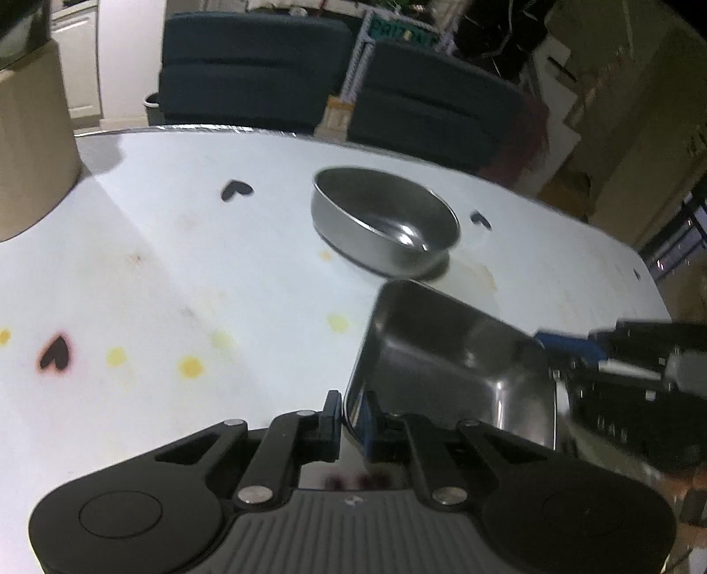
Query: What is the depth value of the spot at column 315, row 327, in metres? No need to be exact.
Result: 0.22 metres
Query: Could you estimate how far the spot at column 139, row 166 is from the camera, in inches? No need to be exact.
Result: 10 inches
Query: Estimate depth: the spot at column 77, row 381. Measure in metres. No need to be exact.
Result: 0.15 metres
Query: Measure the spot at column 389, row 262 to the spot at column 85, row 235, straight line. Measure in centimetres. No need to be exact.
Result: 25 centimetres
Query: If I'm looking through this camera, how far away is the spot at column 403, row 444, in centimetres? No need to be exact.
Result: 9 centimetres
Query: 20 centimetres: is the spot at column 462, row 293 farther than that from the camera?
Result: yes
